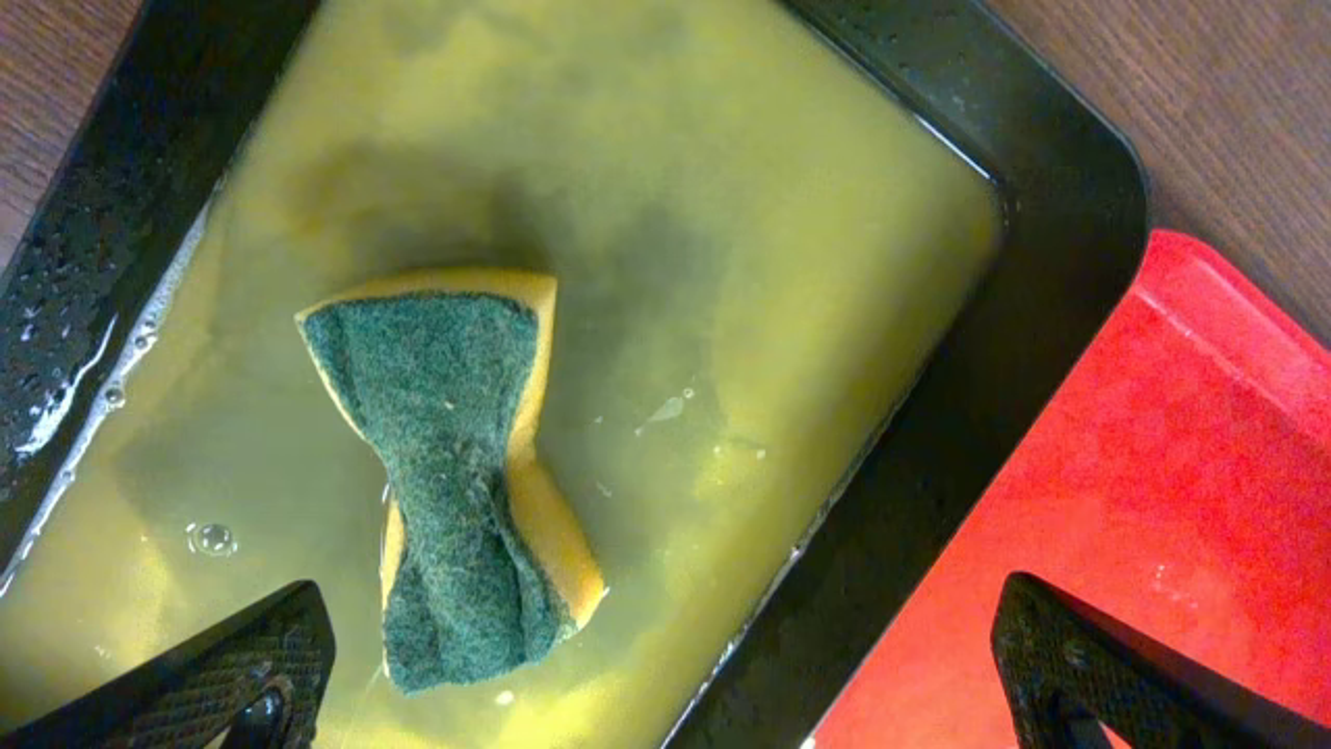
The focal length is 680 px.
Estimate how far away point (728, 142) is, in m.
0.170
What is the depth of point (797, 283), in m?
0.181
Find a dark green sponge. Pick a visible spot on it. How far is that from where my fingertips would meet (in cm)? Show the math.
Where the fingertips would meet: pixel (662, 614), depth ≈ 9.5 cm
Dark green sponge: pixel (423, 354), depth ≈ 13.9 cm
Forward = object depth - fingertip depth = 13.9 - 9.5 = 4.4 cm
Right of the fingertips ≈ -5.0 cm
Down from the fingertips ≈ -3.8 cm
Total distance = √(forward² + right² + down²) = √(4.4² + (-5.0)² + (-3.8)²) = 7.7 cm
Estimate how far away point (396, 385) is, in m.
0.140
